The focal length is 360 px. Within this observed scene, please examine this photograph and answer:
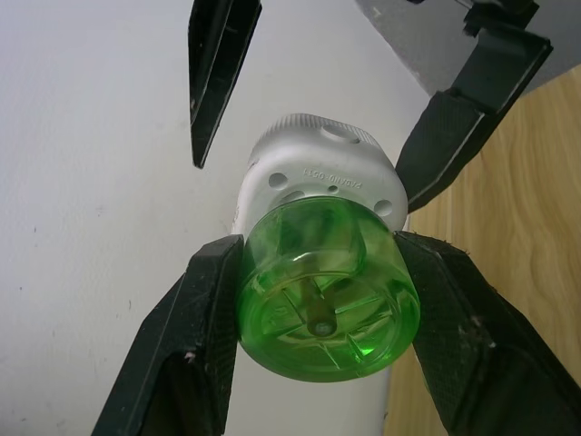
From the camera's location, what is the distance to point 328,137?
0.099m

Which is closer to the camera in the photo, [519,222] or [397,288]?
[397,288]

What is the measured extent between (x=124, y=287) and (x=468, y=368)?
0.648 feet

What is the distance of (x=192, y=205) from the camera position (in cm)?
26.2

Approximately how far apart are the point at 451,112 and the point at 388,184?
3.5 cm

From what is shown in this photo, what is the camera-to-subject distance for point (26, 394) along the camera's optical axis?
164mm

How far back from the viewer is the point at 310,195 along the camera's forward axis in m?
0.097

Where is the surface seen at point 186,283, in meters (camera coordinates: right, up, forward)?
(-0.020, -0.014, 0.070)

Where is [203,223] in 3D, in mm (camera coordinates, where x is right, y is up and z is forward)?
(-63, -7, 260)

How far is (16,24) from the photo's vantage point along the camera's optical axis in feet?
0.797

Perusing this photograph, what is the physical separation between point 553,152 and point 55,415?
42.0 cm

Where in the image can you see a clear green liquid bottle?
(328, 295)

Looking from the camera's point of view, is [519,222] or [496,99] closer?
[496,99]

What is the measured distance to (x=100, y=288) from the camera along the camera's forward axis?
20.2 cm

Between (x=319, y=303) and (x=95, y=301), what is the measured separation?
16.9 centimetres

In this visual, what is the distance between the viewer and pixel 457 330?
0.064 metres

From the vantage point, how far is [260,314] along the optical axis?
76 mm

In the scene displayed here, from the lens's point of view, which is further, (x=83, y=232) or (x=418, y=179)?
(x=83, y=232)
